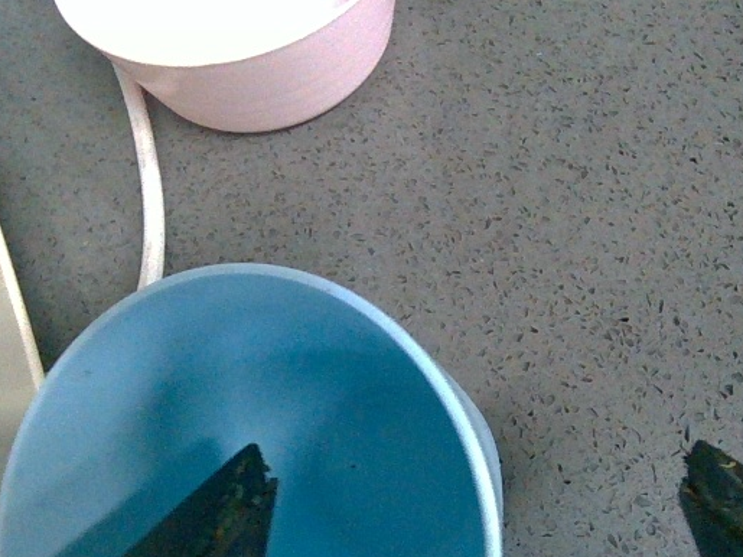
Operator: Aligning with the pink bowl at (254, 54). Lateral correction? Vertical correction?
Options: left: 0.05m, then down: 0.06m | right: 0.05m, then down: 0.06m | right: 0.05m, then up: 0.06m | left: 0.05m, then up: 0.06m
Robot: left: 0.05m, then up: 0.06m
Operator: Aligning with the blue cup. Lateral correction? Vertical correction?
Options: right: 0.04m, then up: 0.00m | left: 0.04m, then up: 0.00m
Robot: left: 0.04m, then up: 0.00m
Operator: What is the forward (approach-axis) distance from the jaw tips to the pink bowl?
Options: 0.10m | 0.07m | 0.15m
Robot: 0.10m
